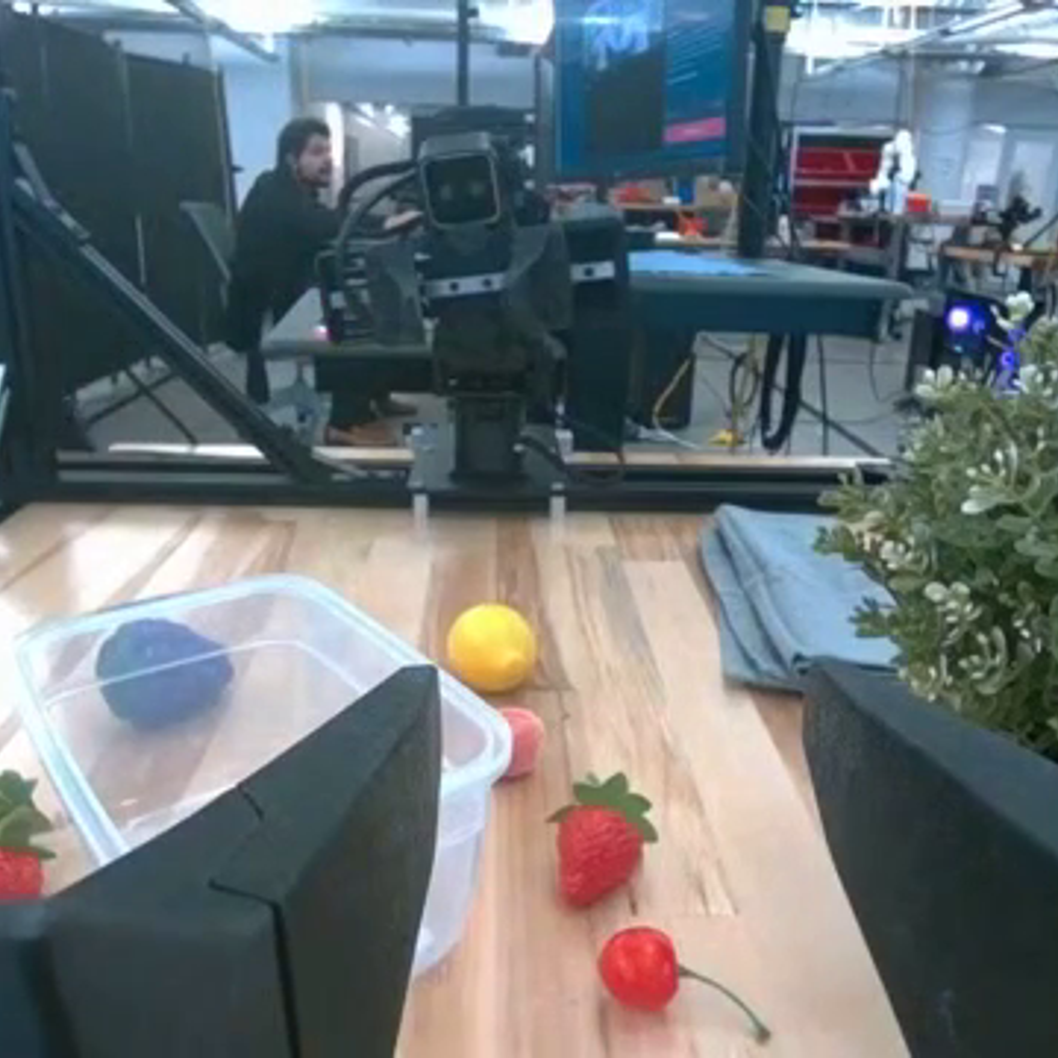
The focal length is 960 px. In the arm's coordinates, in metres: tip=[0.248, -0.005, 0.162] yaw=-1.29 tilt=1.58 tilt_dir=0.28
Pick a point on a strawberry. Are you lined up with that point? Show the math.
Strawberry: at (606, 827)
Where the gripper would land if lowered straight down: below the image
Gap right in the image ≈ 0.027 m
Gap up in the image ≈ 0.192 m
Image right, in the arm's axes = (cos(yaw), sin(yaw)) = (cos(-1.29), sin(-1.29)) = (0.277, -0.961)
Image up, in the arm's axes = (-sin(yaw), cos(yaw)) = (0.961, 0.277)
Move = gap right · image right + gap up · image up = 0.027 · (0.277, -0.961) + 0.192 · (0.961, 0.277) = (0.192, 0.027) m
Target = tip + move = (0.248, -0.005) + (0.192, 0.027) = (0.440, 0.022) m
Length of the move = √(0.192² + 0.027²) = 0.194 m
Lined up (within 0.02 m)? 0.194 ≥ 0.02, so no
